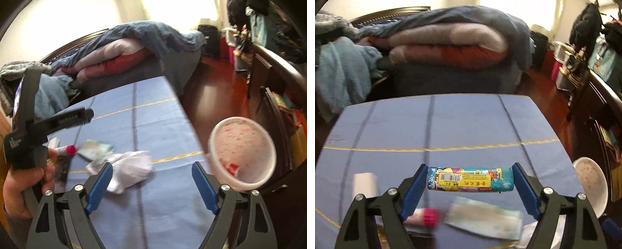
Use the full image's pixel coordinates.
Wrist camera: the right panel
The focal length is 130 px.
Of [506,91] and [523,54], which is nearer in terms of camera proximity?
[523,54]

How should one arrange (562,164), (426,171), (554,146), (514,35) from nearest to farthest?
(426,171) → (562,164) → (554,146) → (514,35)

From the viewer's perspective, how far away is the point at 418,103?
0.931 feet

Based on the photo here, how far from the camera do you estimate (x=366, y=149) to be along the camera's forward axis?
0.186 meters

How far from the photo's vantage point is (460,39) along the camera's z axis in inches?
13.86

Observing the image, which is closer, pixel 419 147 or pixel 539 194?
pixel 539 194

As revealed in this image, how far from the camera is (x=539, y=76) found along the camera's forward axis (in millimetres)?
1899

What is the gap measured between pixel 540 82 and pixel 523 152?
193.3 cm

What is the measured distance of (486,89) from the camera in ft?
1.393

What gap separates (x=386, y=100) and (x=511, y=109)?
0.321m

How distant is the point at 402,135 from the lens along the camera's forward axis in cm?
21.6

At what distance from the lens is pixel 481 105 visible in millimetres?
292

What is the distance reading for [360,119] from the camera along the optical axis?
0.776 ft

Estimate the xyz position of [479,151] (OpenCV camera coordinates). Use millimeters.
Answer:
(18, 44, 206)

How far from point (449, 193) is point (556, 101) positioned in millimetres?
1759

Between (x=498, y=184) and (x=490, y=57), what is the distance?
0.352 meters

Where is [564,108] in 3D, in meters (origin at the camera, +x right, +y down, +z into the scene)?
(1.213, -0.229, 1.301)
